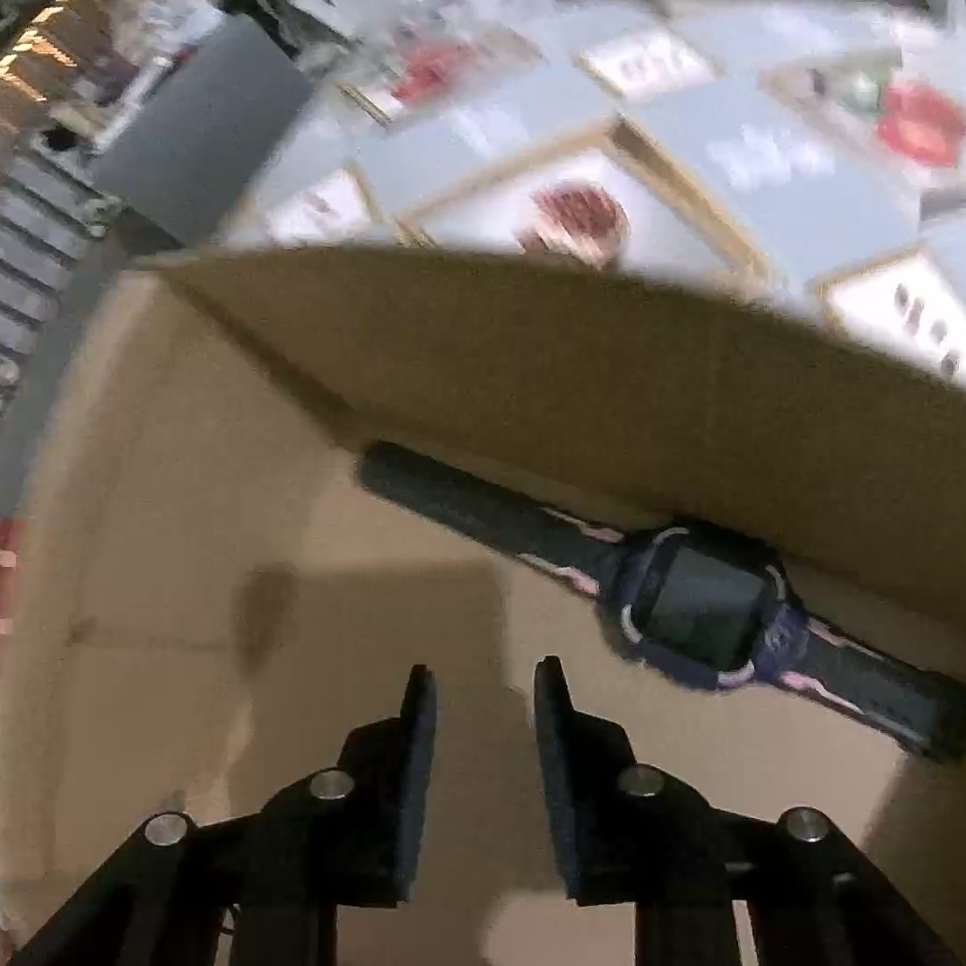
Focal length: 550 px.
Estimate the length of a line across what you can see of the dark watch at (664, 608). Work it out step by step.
Physical size ≈ 4.0 cm
Endpoints: (648, 662), (692, 520)
Size in the image = sqrt((692 - 648)^2 + (662 - 520)^2) = 149 px
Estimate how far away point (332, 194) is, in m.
0.251
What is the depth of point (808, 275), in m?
0.155
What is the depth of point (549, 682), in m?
0.100
